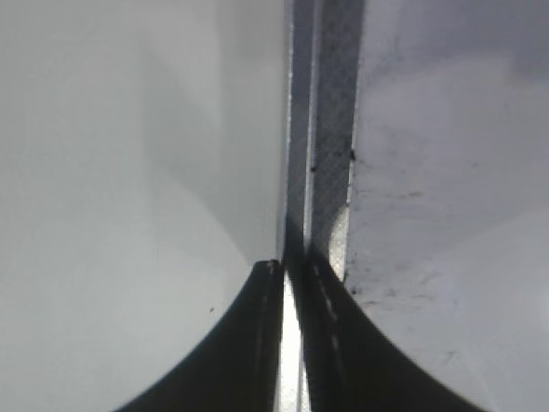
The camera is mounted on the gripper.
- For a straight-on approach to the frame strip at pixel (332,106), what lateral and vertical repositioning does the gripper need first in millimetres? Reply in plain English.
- It needs 8 mm to the right and 53 mm up.
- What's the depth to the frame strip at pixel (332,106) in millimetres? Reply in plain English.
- Somewhere near 102 mm.
